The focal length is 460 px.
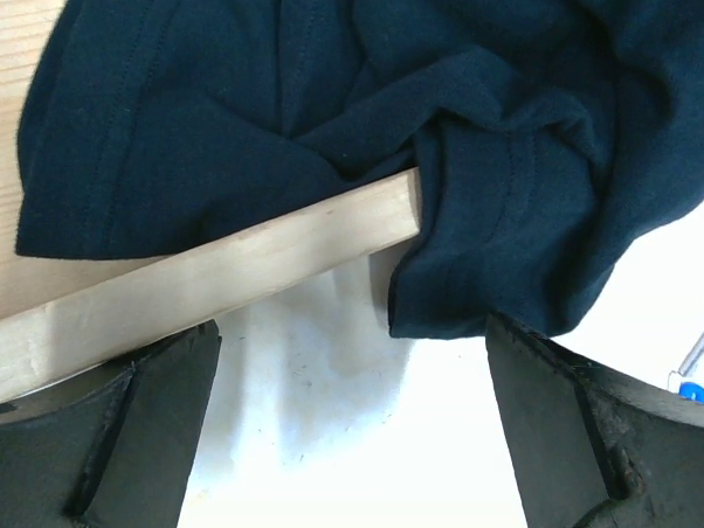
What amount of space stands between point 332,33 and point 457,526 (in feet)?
0.60

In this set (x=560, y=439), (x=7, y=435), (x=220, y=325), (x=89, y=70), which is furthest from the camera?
(x=220, y=325)

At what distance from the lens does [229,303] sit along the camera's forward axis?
0.348ft

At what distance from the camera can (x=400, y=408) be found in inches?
6.74

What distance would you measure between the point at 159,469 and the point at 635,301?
0.652 ft

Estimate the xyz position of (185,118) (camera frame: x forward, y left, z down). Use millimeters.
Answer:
(127, 47, -41)

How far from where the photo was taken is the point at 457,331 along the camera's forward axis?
15.0cm

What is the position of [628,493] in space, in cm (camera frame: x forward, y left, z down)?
(7.2, -4.4, 3.7)

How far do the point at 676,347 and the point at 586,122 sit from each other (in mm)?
154

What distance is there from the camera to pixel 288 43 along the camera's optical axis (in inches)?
5.25

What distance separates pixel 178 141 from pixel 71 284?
0.177ft

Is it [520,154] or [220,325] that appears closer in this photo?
[520,154]

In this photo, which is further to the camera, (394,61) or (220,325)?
(220,325)

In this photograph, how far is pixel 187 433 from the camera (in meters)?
0.12

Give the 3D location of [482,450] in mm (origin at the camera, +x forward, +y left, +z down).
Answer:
(180, -52, 74)

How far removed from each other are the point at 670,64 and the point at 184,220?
12.7 centimetres

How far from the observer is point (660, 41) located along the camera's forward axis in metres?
0.11

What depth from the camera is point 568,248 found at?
131mm

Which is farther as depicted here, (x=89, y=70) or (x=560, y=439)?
(x=89, y=70)

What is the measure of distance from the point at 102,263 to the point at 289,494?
3.94 inches

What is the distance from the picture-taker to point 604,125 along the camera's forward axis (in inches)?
4.51

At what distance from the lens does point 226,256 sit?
105 millimetres

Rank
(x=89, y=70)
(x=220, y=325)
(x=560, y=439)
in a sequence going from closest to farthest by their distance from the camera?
(x=560, y=439) → (x=89, y=70) → (x=220, y=325)
